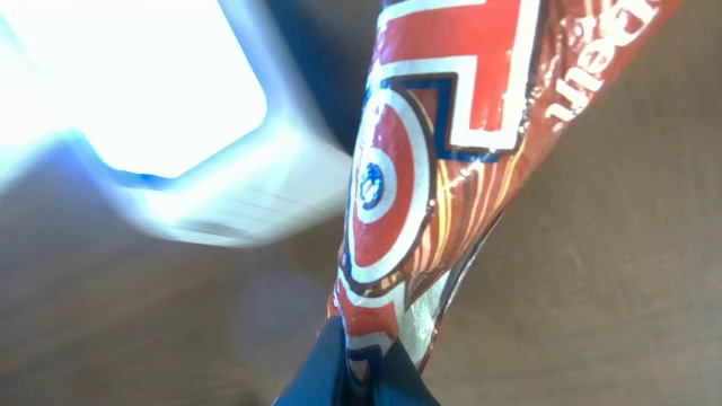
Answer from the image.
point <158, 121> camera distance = 12.3 centimeters
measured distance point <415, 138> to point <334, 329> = 4.6 centimeters
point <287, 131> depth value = 12.1 centimeters
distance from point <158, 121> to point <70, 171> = 19.1 centimeters
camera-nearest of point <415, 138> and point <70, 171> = Point <415, 138>
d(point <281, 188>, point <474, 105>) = 10.1 centimeters
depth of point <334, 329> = 8.3 centimeters
